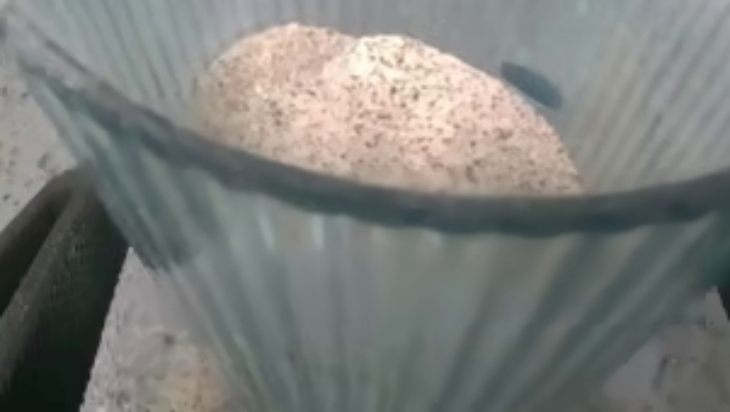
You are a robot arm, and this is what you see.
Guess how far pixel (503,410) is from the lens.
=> Pixel (503,410) lies at roughly 0.08 meters from the camera.
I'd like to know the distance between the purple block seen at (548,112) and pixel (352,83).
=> I can't tell, because I don't see any purple block.
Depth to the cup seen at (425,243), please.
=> The image puts the cup seen at (425,243) at a depth of 0.05 meters.
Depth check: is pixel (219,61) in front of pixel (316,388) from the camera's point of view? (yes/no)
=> No
